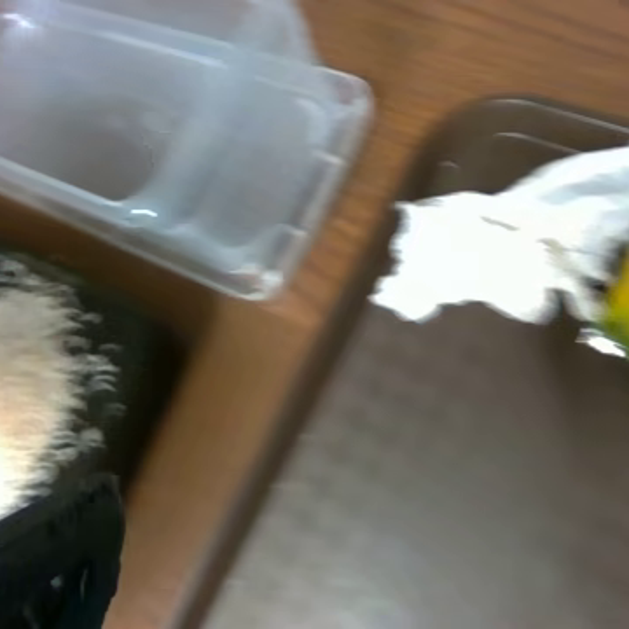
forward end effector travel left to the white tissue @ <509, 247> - 17.0 centimetres
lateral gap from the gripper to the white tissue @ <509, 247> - right 5.2 centimetres
